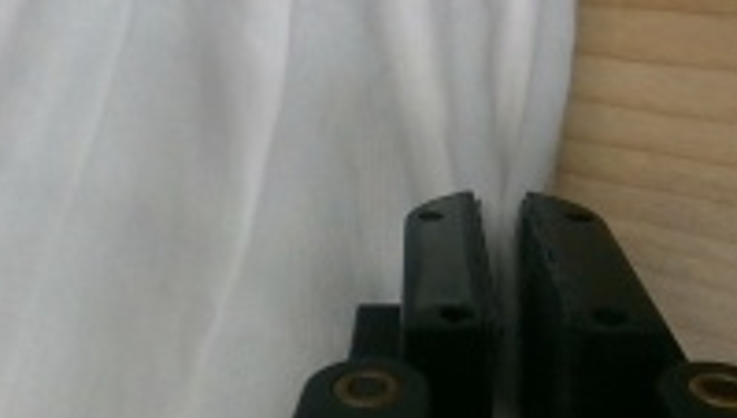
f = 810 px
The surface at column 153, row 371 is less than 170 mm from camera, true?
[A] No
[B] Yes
[B] Yes
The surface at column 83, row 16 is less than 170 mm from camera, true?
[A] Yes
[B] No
[A] Yes
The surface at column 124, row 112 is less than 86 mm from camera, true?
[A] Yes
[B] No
[B] No
